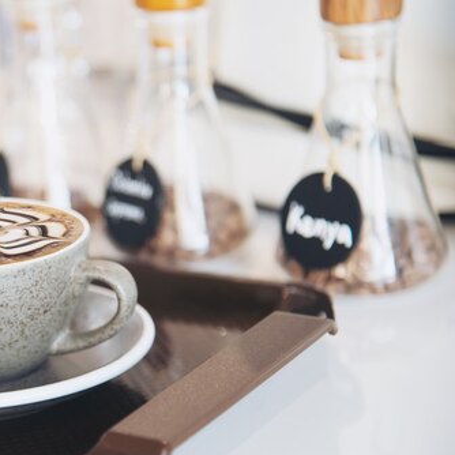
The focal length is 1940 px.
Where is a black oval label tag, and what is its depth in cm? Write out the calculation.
Pixel: (320, 222)
Opposite edges: (315, 269), (324, 175)
Apparent size = √((324 − 315)² + (269 − 175)²) = 94 px
True size ≈ 5.1 cm
Depth = focal length × true size / apparent size = 1940 × 5.1 / 94 = 105.3 cm
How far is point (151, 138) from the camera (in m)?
1.105
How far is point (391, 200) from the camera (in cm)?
104.3
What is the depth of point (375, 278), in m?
1.045
